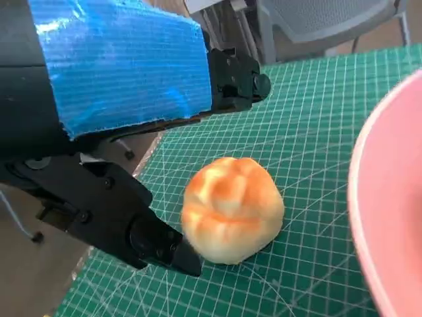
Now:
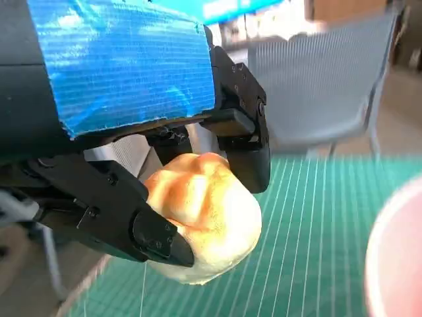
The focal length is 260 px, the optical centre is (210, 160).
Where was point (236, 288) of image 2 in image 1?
hidden
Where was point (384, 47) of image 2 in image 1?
out of view
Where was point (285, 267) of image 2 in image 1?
[303, 169]
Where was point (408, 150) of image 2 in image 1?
out of view
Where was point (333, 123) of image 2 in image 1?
[359, 7]
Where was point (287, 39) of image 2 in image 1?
out of view
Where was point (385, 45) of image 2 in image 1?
out of view
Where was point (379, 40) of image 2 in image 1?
out of view
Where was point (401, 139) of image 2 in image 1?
out of view
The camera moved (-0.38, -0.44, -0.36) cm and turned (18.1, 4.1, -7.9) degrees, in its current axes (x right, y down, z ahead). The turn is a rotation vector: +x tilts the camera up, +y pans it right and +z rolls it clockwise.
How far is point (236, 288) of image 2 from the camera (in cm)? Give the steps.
In image 1: hidden, so can't triangulate
Depth ~ 20.6 cm
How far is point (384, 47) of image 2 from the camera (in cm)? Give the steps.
In image 1: out of view, so can't triangulate
Depth ~ 74.3 cm
